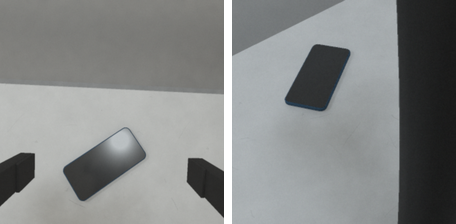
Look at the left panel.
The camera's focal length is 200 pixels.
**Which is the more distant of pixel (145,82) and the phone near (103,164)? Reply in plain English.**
Pixel (145,82), I'd say.

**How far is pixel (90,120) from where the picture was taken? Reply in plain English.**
It's roughly 41.8 cm from the lens.

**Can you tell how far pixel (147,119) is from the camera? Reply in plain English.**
Approximately 42.3 cm.

